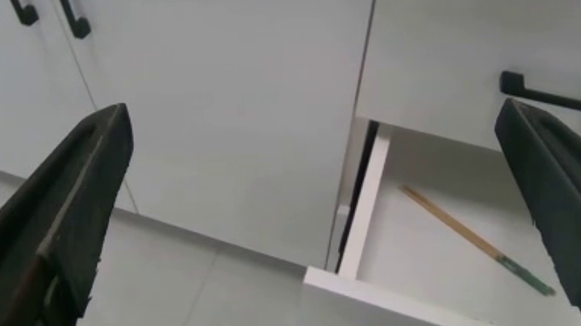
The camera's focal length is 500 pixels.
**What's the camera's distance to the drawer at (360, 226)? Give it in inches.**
22.6

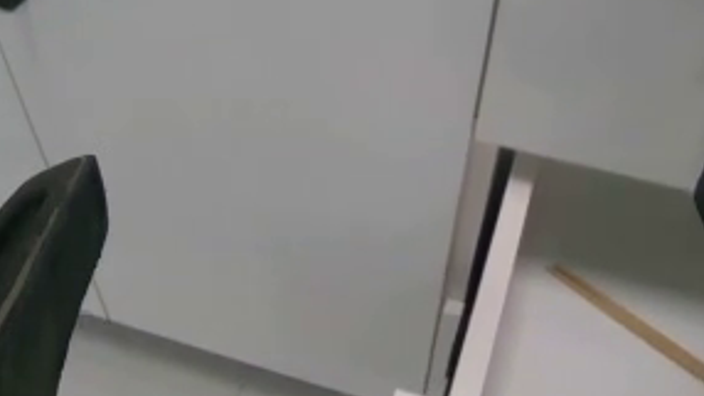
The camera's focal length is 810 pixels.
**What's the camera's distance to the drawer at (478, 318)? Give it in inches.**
21.3

